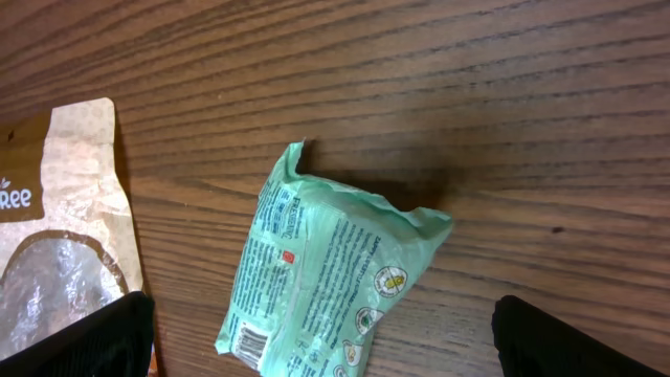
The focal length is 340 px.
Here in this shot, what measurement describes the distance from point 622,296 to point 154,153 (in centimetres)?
22.6

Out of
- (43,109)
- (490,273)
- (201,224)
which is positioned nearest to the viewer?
(490,273)

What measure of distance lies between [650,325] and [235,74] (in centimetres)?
20.1

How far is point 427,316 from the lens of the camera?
15.3cm

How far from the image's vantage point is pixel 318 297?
0.132 m

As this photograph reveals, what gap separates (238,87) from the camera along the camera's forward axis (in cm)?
16.6

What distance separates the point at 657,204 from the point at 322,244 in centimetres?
12.0

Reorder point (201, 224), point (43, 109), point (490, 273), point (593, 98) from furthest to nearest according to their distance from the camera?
point (43, 109) > point (201, 224) > point (490, 273) > point (593, 98)

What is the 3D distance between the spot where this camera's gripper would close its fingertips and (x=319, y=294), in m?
0.038

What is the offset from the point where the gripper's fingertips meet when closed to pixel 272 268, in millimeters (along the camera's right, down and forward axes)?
(-25, -1, 47)

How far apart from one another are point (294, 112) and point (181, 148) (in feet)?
0.228

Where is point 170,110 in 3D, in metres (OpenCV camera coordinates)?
(-0.087, -0.041, 0.181)

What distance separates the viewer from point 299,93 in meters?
0.156

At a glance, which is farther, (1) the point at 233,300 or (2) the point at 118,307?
(1) the point at 233,300

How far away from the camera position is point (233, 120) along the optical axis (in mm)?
169

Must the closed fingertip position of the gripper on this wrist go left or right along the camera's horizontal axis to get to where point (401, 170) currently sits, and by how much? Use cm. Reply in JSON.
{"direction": "right", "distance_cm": 3.0}

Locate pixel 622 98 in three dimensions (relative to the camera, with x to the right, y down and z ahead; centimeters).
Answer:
(10.2, -3.1, 11.8)

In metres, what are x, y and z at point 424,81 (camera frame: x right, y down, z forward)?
(0.038, -0.043, 0.138)

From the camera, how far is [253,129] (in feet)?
0.546

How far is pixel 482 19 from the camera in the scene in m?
0.128

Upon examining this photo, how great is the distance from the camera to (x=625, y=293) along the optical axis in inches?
5.00

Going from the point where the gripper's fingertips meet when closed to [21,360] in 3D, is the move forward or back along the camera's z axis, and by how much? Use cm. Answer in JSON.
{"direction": "back", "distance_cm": 3.8}

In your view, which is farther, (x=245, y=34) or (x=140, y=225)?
(x=140, y=225)

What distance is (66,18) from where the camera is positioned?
7.67 inches

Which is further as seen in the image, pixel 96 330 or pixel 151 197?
pixel 151 197

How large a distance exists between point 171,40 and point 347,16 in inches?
3.72

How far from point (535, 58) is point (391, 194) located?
0.247ft
